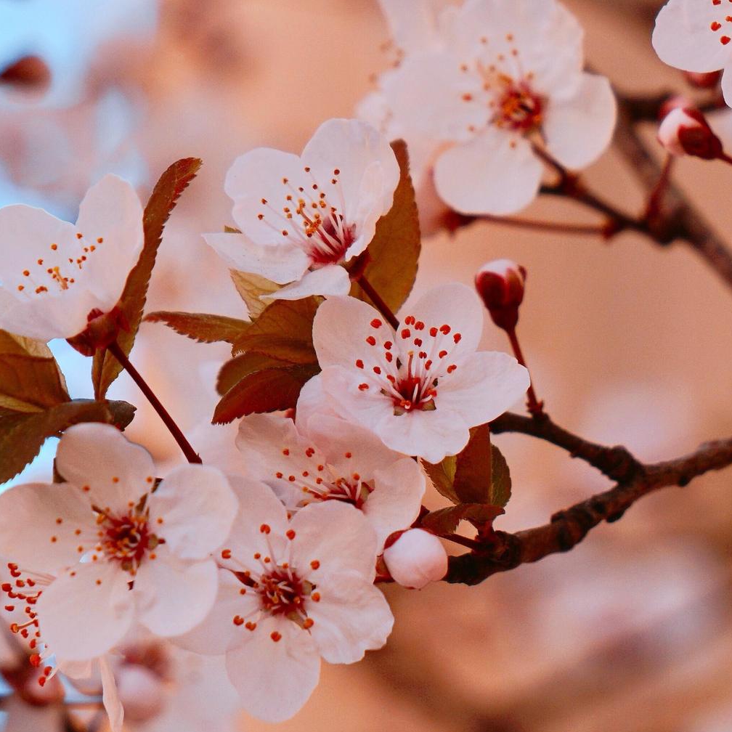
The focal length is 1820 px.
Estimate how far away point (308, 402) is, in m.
0.159
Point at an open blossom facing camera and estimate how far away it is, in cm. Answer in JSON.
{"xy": [113, 542], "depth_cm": 16.0}
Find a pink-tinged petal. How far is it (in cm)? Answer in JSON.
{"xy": [489, 174], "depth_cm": 19.9}
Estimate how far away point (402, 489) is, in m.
0.161
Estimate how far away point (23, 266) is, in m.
0.171
